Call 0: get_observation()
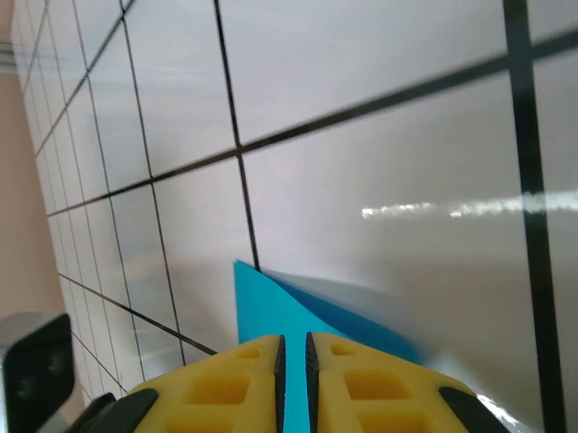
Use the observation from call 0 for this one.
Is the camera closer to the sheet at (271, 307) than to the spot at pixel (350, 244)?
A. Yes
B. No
B
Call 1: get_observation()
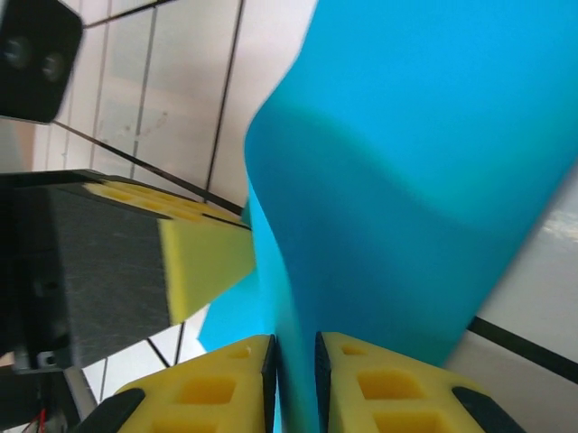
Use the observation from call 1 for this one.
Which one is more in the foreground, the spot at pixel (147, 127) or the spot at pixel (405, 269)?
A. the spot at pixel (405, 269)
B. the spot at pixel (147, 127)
A
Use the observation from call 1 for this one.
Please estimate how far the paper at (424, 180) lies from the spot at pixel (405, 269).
24 mm.
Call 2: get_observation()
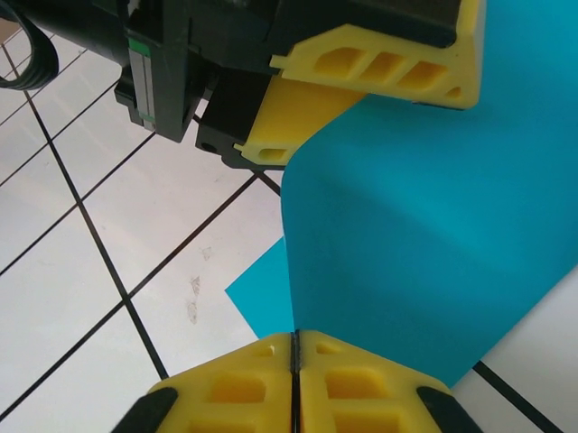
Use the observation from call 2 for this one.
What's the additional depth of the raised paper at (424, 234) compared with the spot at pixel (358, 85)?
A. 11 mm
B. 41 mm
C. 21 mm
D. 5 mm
B
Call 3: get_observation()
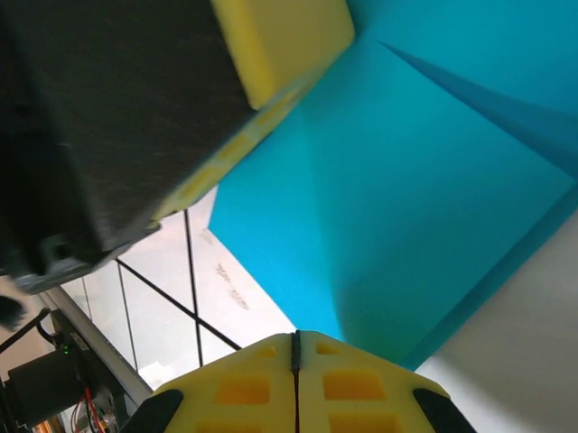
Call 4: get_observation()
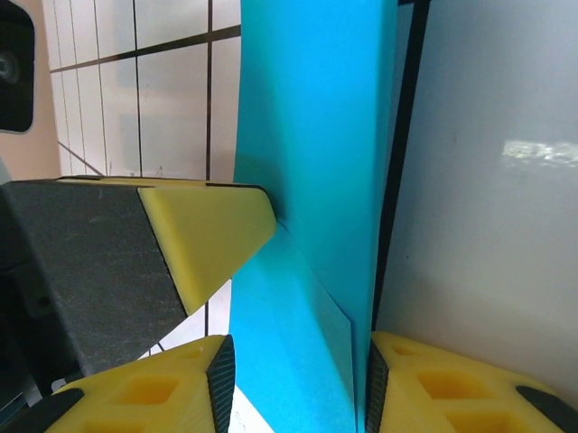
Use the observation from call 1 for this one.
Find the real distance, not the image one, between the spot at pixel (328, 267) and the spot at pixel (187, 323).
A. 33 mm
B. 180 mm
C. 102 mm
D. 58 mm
C
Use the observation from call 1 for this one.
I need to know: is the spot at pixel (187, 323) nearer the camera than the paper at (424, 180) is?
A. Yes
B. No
B
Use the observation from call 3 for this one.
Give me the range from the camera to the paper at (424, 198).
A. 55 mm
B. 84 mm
B
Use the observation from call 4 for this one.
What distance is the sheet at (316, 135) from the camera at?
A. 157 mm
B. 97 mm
B
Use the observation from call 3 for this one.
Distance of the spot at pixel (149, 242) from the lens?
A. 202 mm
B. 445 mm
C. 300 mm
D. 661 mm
A
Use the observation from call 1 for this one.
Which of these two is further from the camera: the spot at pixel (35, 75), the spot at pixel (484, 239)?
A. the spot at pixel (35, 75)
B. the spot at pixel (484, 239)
A
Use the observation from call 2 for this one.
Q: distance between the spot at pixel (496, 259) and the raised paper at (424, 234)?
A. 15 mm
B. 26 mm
B
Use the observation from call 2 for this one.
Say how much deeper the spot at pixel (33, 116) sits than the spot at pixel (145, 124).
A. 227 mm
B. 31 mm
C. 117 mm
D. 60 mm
A
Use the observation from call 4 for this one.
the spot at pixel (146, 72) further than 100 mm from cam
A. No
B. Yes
B
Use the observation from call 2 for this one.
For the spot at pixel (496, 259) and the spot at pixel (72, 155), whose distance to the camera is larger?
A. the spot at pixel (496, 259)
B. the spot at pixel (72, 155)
B
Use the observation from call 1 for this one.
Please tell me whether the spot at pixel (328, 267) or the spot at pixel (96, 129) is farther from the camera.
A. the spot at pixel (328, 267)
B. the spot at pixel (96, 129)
B
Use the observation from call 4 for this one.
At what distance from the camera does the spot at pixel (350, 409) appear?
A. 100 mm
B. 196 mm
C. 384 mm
A
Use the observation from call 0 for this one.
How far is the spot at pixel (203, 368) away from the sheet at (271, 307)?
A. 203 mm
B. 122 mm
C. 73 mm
C
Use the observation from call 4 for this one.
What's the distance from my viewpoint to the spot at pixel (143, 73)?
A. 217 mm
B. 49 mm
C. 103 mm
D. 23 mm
A
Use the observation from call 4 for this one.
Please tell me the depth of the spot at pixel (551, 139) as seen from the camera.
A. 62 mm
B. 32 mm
A
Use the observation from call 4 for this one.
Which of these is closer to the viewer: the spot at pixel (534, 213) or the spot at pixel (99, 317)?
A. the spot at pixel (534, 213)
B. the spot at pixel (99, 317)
A
